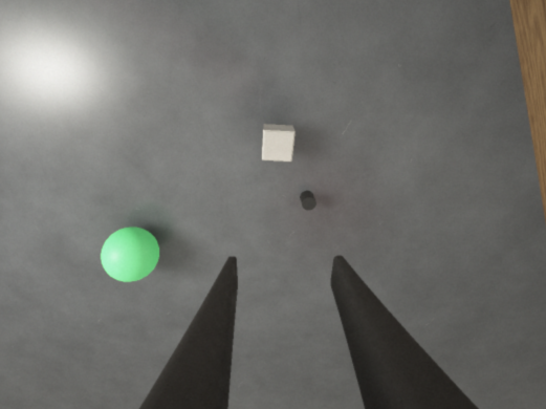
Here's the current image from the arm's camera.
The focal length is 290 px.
Question: At what distance from the camera does the cap at (307, 200) appear?
Answer: About 293mm.

Question: Tell me the distance from the viewpoint to the block at (278, 143).
Answer: About 254mm.

Question: Which one is closer to the lens, the surface at (394, 128) or the surface at (136, 48), in this image?
Answer: The surface at (136, 48).

Question: how far apart the cap at (307, 200) and the block at (278, 143)
Answer: About 70mm.

Question: From where this photo was taken, how far away is the ball at (130, 254)?
Answer: About 276mm.

Question: Estimate the real-world distance between the surface at (370, 199) and the ball at (130, 254).
Answer: About 250mm.

Question: dist the surface at (394, 128) to the surface at (364, 179)?
Answer: About 56mm.

Question: The surface at (370, 199) farther than the surface at (257, 90) by?
Answer: About 55mm.

